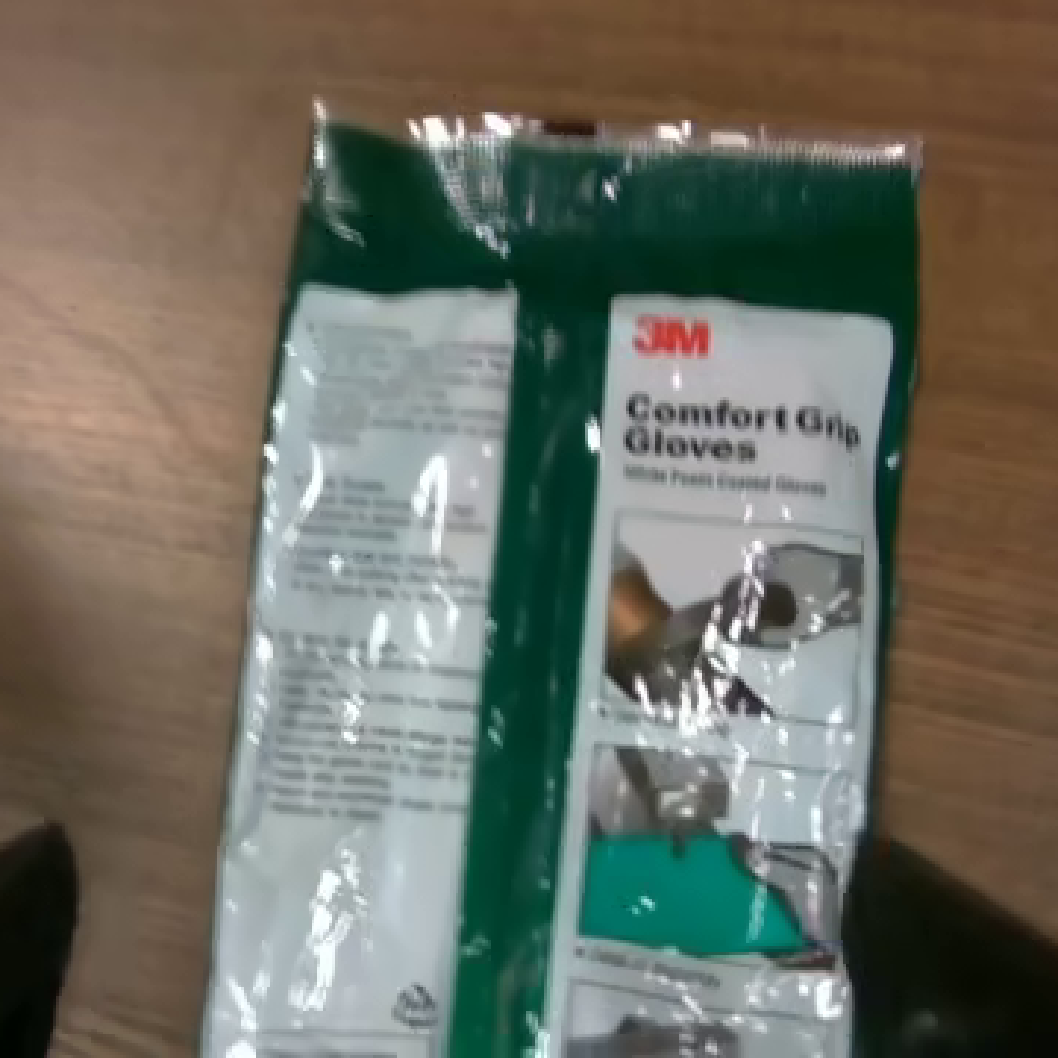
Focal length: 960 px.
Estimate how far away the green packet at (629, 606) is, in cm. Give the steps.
Real size ~ 13.9 cm
Edges: (254, 571), (886, 630)
Size in the image = sqrt((886 - 254)**2 + (630 - 571)**2) = 635 px
Distance from the camera = focal length * real size / size in the image = 960 * 13.9 / 635 = 21.0 cm
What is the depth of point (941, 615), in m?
0.20
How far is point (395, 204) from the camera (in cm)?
22.5
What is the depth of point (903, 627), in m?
0.20
